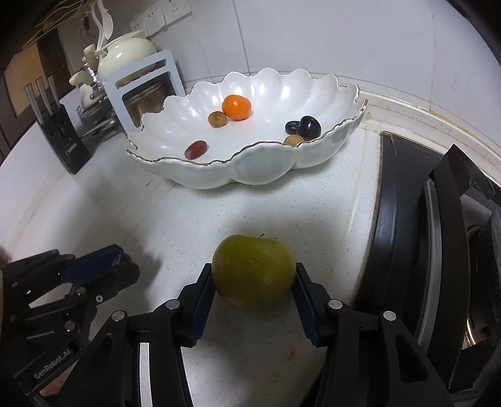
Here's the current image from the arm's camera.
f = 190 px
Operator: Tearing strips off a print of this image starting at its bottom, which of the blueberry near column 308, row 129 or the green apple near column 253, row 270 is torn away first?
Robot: The green apple.
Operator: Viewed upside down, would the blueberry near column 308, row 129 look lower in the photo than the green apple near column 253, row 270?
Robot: Yes.
